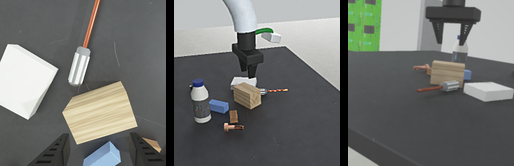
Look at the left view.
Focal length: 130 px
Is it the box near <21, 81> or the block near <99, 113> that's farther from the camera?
The box.

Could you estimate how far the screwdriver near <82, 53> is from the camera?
It's about 17.8 cm away.

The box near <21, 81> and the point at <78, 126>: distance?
Estimated: 10.2 cm.

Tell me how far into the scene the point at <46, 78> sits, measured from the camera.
The depth is 19.1 cm.

